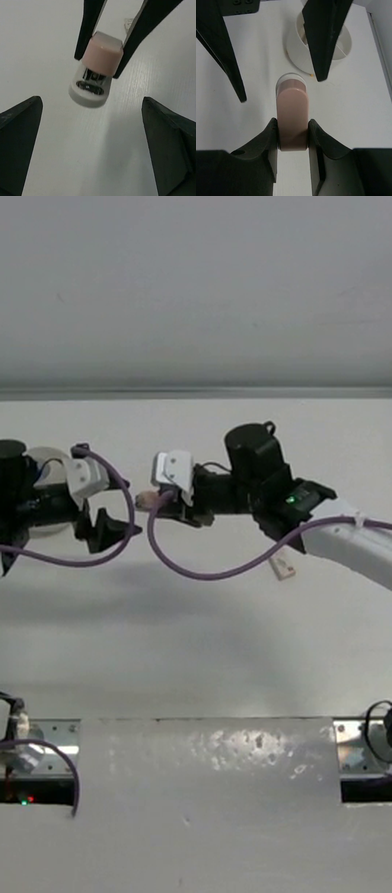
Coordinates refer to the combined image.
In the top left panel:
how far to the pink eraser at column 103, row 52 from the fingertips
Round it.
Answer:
Approx. 0.05 meters
